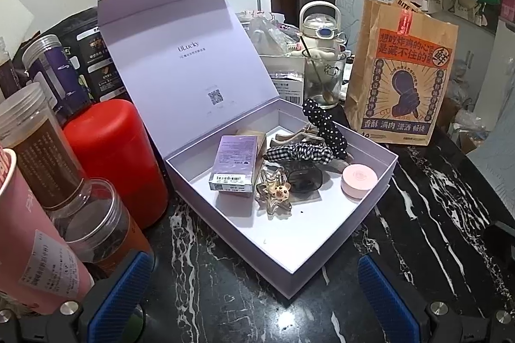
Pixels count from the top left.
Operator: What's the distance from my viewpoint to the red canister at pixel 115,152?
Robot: about 246 millimetres
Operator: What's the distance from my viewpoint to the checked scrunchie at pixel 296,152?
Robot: about 350 millimetres
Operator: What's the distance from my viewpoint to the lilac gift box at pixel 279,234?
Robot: about 309 millimetres
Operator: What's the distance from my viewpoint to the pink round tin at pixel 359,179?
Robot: about 334 millimetres
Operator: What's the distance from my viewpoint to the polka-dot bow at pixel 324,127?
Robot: about 338 millimetres
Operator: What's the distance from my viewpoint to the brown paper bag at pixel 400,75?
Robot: about 336 millimetres
